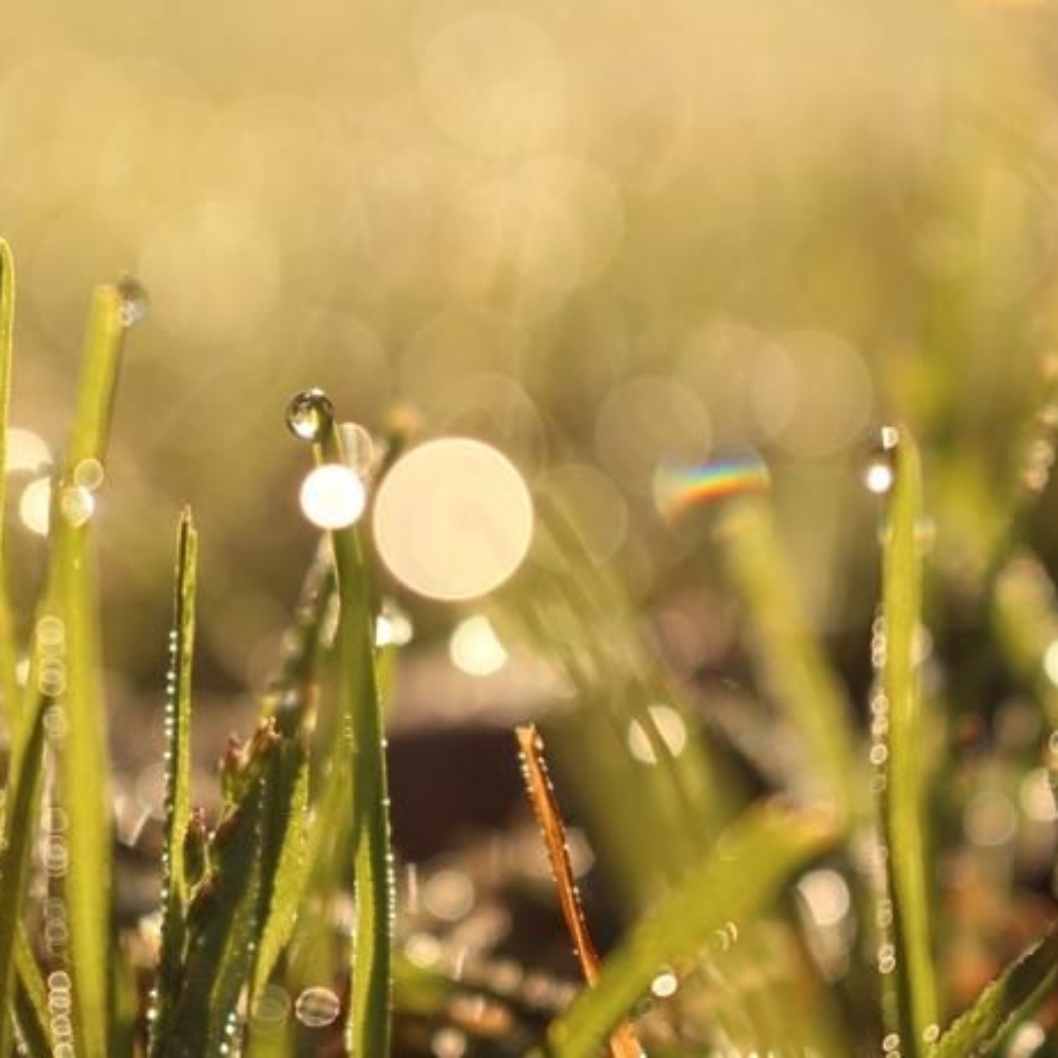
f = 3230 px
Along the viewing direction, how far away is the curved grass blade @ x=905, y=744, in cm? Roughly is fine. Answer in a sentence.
The curved grass blade @ x=905, y=744 lies at roughly 17 centimeters from the camera.
